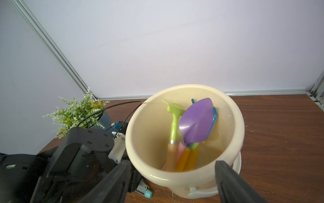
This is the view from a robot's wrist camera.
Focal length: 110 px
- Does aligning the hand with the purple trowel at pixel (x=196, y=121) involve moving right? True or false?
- true
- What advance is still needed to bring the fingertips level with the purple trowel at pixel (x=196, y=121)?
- ~0.158 m
